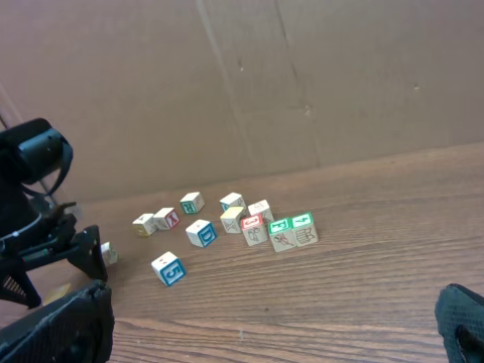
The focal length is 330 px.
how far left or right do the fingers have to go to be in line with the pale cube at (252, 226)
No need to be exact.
4 cm to the left.

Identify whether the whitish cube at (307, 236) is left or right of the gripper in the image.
Right.

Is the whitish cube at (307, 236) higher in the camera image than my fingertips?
Yes.

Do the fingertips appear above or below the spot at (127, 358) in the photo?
Above.

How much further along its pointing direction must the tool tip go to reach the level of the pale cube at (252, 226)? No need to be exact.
Approximately 32 cm.

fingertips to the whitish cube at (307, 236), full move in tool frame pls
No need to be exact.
3 cm to the right, 18 cm down, 29 cm forward.

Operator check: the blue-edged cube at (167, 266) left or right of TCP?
Left.

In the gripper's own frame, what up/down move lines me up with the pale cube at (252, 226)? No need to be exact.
18 cm down.

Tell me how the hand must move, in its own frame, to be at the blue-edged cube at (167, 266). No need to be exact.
16 cm to the left, 22 cm down, 28 cm forward.

